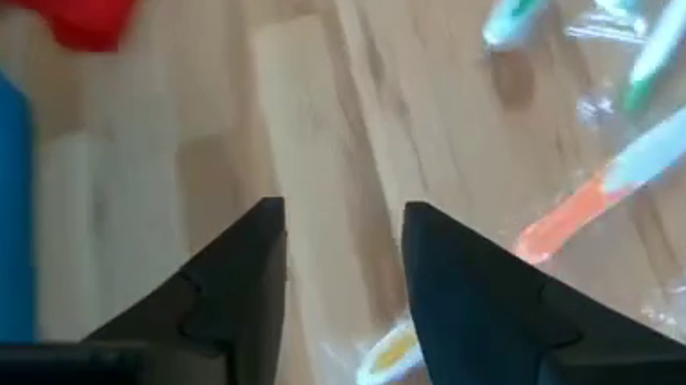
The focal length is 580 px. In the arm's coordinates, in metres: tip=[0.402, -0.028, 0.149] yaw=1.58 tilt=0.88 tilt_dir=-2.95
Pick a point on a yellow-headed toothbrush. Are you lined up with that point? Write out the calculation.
Yellow-headed toothbrush: at (389, 350)
Going straight down, the gripper lands at: (396, 349)
Offset right in the image ≈ -0.003 m
Offset up in the image ≈ -0.001 m
Image right, in the arm's axes = (cos(yaw), sin(yaw)) = (cos(1.58), sin(1.58)) = (-0.009, 1.000)
Image up, in the arm's axes = (-sin(yaw), cos(yaw)) = (-1.000, -0.009)
Move = offset right · image right + offset up · image up = -0.003 · (-0.009, 1.000) + (-0.001) · (-1.000, -0.009) = (0.001, -0.003) m
Goal = tip + move = (0.402, -0.028) + (0.001, -0.003) = (0.403, -0.031) m
Distance to move = √(0.001² + (-0.003)²) = 0.003 m
Lined up (within 0.02 m)? 0.003 < 0.02, so yes
